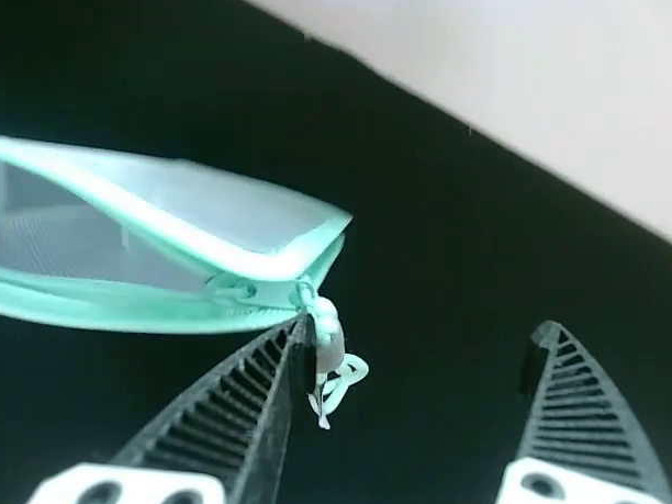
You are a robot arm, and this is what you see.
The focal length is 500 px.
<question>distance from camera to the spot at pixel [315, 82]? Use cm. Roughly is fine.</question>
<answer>Roughly 47 cm.</answer>
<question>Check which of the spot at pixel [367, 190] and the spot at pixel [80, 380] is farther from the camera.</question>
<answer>The spot at pixel [367, 190].</answer>
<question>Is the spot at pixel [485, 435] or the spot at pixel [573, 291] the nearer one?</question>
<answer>The spot at pixel [485, 435].</answer>
